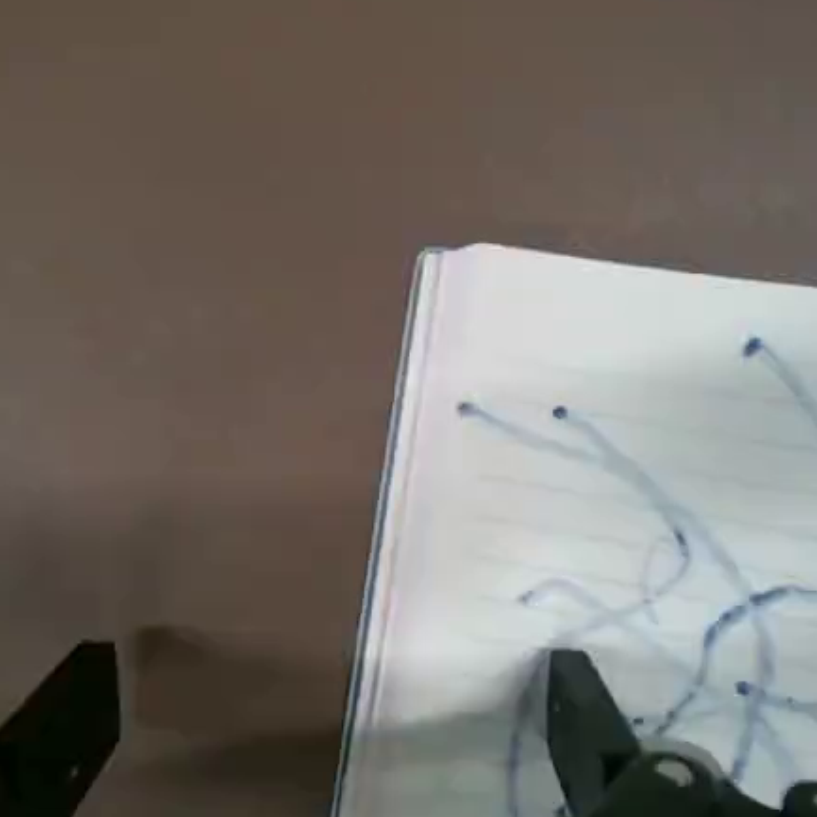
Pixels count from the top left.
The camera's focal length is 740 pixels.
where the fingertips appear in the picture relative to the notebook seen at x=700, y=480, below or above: Below.
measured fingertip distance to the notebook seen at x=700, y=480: 0.083 m.
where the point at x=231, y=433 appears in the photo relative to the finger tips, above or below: Above.
